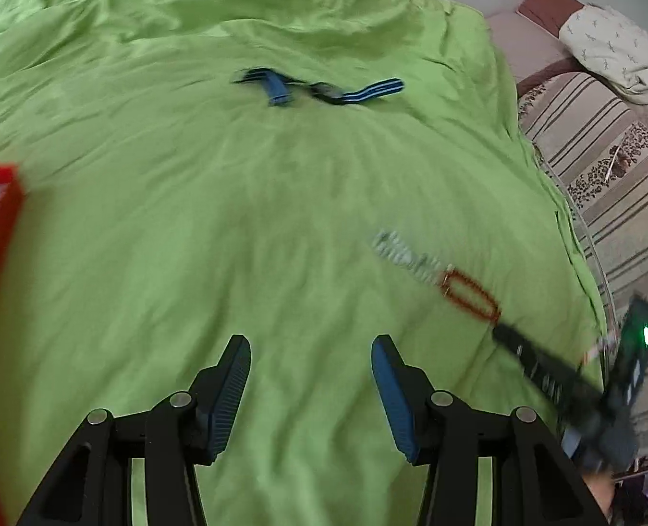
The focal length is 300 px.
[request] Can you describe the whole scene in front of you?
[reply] A wrinkled green cloth fills most of the view, with a blue striped watch near the top and a loop of reddish-brown and clear bead-like pieces to the right of centre, next to a black device that reaches in from the right. My two black fingers with blue inner pads are at the bottom, and part of a red object shows at the left edge. Striped and patterned fabric is visible beyond the cloth on the right.
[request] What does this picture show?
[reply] It shows a green cloth with a blue striped watch and a beaded, bracelet-like item on it, seen from above a black two-fingered gripper.
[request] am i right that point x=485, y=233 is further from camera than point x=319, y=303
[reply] yes
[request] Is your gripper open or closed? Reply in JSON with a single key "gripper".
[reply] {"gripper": "open"}
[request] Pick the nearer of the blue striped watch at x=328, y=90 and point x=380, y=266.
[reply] point x=380, y=266
